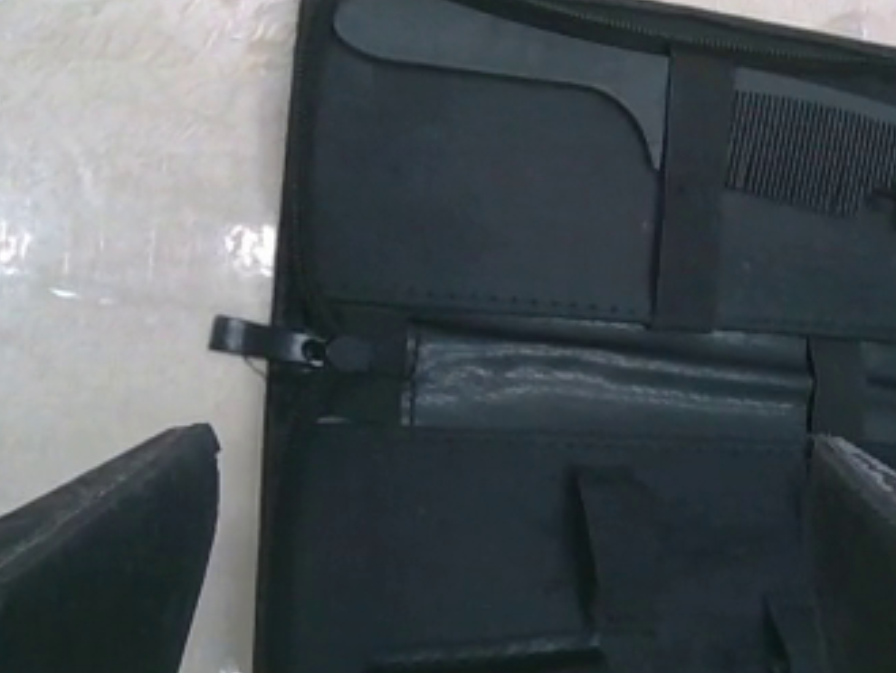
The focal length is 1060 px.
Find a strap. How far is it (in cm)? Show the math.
Location: (699, 77)
Edge pixels: (682, 330), (703, 51)
Span in pixels = sqrt((703 - 682)^2 + (330 - 51)^2) = 280 px
Real span ≈ 7.7 cm
Depth = focal length * real span / span in pixels = 1060 * 7.7 / 280 = 29.1 cm
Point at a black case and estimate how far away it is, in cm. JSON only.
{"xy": [595, 267], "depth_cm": 28.4}
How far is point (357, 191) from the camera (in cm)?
26.5
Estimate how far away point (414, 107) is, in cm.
27.0
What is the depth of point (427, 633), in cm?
23.3
